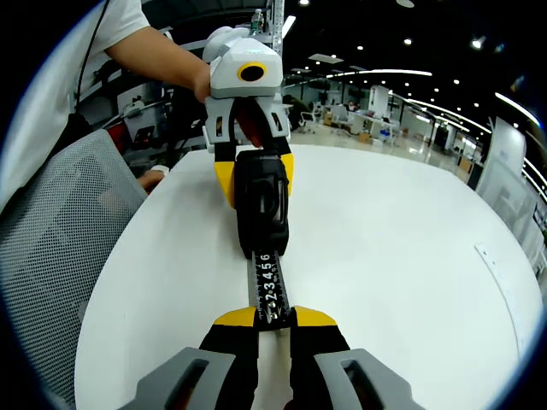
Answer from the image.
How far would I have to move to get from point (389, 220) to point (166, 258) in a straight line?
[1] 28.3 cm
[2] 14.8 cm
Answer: 1
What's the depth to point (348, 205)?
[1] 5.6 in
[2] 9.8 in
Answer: 2
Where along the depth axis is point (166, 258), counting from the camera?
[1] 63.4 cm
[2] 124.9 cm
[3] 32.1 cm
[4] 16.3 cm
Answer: 4
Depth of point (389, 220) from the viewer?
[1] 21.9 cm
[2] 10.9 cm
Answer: 1
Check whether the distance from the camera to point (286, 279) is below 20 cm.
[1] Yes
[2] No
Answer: 1
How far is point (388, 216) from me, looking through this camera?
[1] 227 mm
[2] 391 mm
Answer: 1
